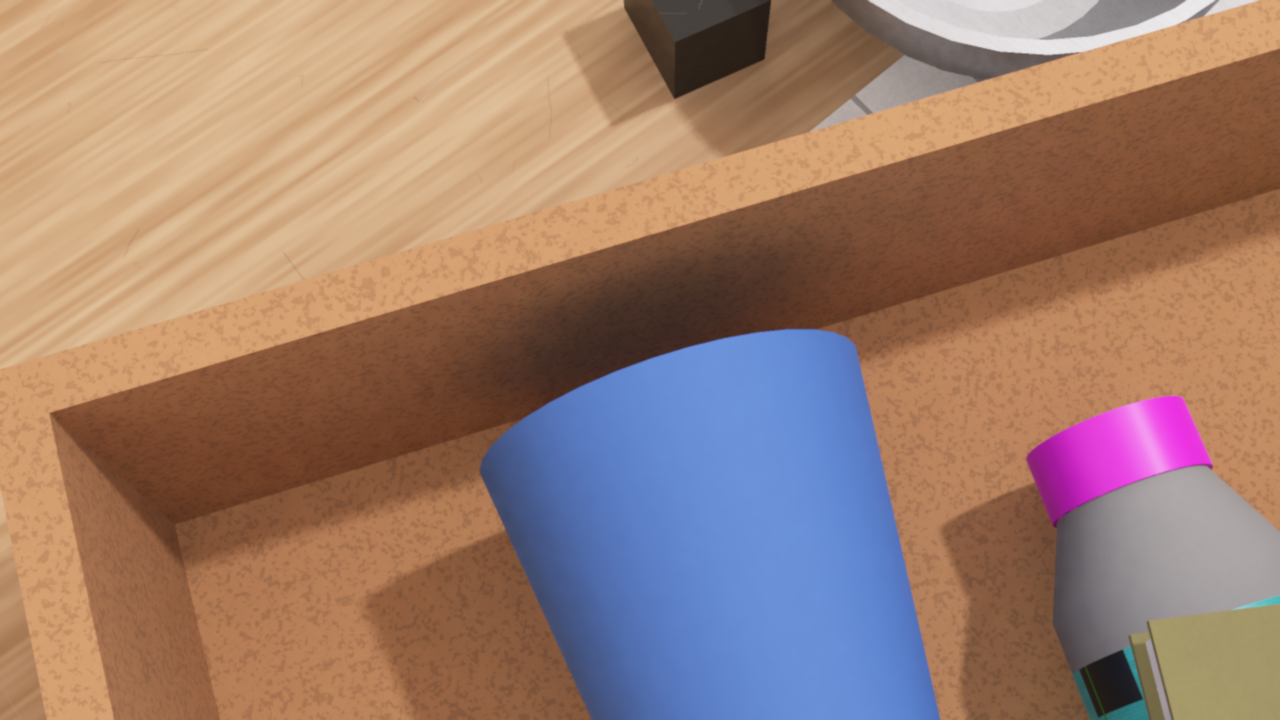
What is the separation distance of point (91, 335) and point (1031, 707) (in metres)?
0.199

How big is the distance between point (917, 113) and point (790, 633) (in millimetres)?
86

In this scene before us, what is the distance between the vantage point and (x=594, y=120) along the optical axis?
0.365 m

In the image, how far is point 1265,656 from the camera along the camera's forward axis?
10.00 inches

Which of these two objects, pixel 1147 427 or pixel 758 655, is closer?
pixel 758 655

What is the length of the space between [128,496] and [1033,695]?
0.551 ft

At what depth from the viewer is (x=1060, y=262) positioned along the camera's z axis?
34.8cm

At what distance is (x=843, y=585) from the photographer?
0.267 meters

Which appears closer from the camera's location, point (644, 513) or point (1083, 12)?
point (644, 513)

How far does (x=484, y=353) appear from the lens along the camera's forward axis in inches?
11.78

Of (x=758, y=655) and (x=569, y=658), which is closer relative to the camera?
(x=758, y=655)

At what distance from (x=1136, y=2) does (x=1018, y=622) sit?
0.132 meters

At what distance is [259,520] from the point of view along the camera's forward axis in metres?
0.333

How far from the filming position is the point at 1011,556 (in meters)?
0.329

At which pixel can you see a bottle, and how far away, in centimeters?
(1143, 541), 29.0 centimeters

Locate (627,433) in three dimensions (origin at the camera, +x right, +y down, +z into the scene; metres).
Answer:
(-0.002, 0.011, 0.269)

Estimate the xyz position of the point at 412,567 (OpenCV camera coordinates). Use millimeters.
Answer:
(-43, 40, 329)

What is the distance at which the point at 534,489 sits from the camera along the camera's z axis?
0.278 meters
